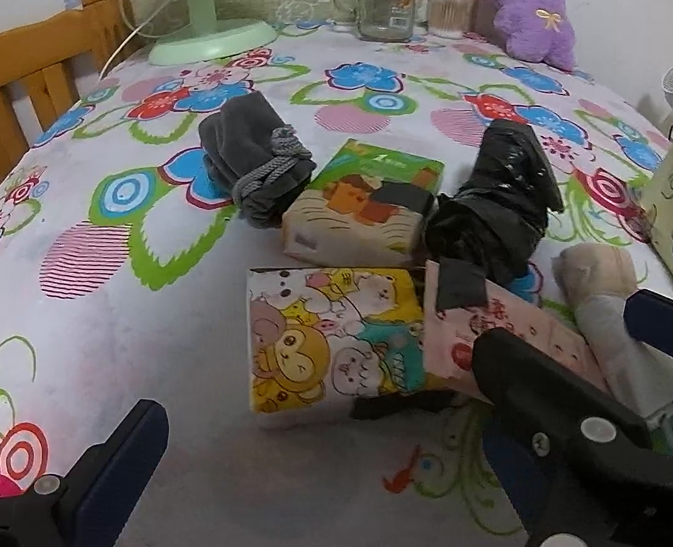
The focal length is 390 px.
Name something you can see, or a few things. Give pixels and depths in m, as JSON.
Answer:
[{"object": "swab jar", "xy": [446, 12], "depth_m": 0.453}, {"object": "purple plush", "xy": [531, 9], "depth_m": 0.400}, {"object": "green tissue pack", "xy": [364, 207], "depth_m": 0.156}, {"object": "cartoon tissue pack", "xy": [333, 339], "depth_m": 0.114}, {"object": "black plastic roll", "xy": [497, 207], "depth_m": 0.145}]

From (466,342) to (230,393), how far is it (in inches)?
3.17

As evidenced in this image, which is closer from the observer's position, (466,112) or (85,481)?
(85,481)

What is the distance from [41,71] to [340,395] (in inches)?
28.81

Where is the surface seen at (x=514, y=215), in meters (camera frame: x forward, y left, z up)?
(0.145, -0.072, 0.024)

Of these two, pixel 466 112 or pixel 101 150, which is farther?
pixel 466 112

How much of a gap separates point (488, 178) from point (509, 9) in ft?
1.482

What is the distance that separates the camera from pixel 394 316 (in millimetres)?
120

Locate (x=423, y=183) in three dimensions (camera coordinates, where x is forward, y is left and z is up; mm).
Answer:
(170, -39, 41)

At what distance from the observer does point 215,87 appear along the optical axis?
32.1 centimetres

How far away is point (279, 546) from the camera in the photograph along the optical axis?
0.093m

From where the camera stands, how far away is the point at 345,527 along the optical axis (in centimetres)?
9.8

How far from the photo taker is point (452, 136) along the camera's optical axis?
0.252 metres

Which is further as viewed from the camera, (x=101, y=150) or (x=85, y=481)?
(x=101, y=150)

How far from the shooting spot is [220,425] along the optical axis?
0.119 m

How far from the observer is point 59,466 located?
10.2 centimetres

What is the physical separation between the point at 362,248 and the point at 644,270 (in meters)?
0.169

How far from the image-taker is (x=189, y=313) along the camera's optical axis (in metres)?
0.150
